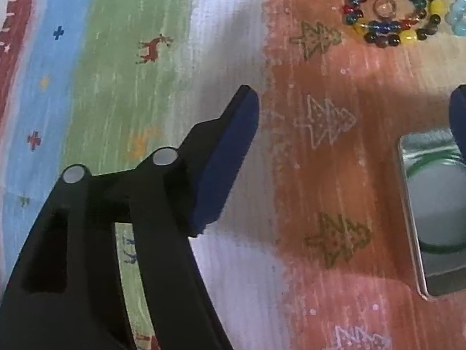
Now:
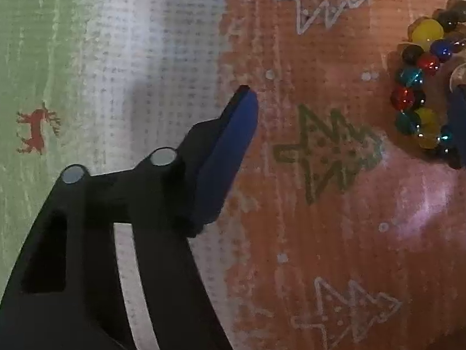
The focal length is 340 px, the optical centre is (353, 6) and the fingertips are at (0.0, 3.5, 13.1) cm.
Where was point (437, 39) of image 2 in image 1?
out of view
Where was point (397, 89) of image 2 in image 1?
[347, 9]
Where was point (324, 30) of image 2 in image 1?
out of view
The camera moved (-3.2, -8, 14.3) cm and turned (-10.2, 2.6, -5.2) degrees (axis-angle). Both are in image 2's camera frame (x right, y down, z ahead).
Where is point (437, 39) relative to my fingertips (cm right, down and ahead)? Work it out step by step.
In image 1: out of view, so can't triangulate
Depth ≈ 13.9 cm
Right of the camera = (x - centre x) · depth / focal length = (437 - 353) · 13.9 / 340 = 3.4 cm
Down from the camera = (y - centre y) · depth / focal length = (39 - 6) · 13.9 / 340 = 1.3 cm
Offset = (right, down, depth) - fingertips = (3.4, 1.3, 13.9) - (0.0, 3.5, 13.1) = (3.4, -2.2, 0.8) cm
Between the fingers? no
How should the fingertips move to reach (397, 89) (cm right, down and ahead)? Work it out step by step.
In image 1: (347, 9)
Lens distortion: small
With the camera's turn undone = (347, 9) rotated by (10.2, -2.6, 5.2) degrees = (334, -53)
Parallax in y = -53 - 89 = -142 px
Pixels from centre = -53 - 6 = -59 px
Depth = (focal length · move down - pixels from centre · move ahead) / parallax = (340 · (-8) - (-59) · 14.3) / (-142) = (-2720 - (-843.7)) / (-142) = -1876.3 / (-142) = 13.2 cm
Right of the camera = (x - centre x) · depth / focal length = (397 - 353) · 13.2 / 340 = 1.7 cm
Down from the camera = (y - centre y) · depth / focal length = (89 - 6) · 13.2 / 340 = 3.2 cm
Offset = (right, down, depth) - fingertips = (1.7, 3.2, 13.2) - (0.0, 3.5, 13.1) = (1.7, -0.3, 0.1) cm
Between the fingers? yes
